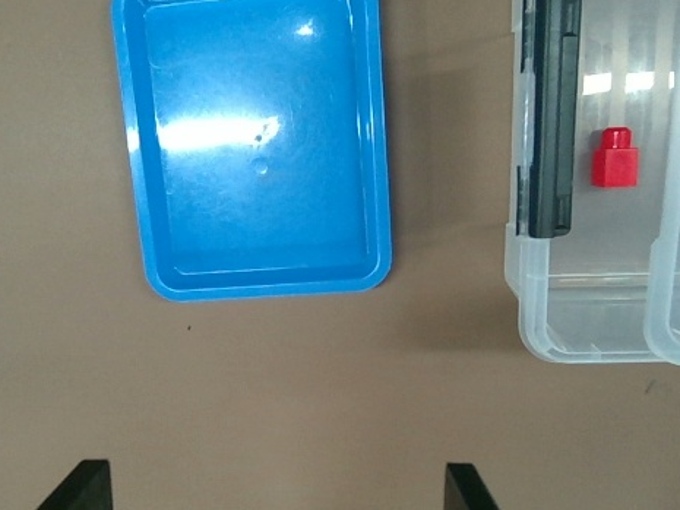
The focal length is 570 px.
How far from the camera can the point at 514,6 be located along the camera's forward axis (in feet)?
1.88

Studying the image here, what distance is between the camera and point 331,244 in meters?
0.62

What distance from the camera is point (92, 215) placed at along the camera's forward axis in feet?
2.03

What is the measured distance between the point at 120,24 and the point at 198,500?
54.3 cm

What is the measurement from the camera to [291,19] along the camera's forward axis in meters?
0.58

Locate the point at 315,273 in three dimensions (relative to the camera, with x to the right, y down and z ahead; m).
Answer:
(-0.027, 0.021, 0.612)

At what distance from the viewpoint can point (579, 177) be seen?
599 mm

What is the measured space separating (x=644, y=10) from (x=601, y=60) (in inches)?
2.28

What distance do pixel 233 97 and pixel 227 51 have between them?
45mm

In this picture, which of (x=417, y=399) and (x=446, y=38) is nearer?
(x=446, y=38)

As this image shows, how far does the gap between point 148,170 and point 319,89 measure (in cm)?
19.7

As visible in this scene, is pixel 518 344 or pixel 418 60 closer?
pixel 418 60

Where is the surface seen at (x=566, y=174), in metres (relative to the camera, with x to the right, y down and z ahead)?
(0.170, -0.060, 0.438)

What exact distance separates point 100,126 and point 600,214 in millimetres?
538

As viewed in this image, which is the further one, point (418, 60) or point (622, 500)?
point (622, 500)

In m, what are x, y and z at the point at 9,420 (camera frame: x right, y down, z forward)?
(-0.404, 0.201, 0.660)

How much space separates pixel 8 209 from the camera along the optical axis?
2.031 ft

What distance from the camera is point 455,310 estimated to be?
0.63m

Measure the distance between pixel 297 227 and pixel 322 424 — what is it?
23.2 centimetres

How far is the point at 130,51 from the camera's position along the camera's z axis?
570mm

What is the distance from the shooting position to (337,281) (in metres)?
0.60
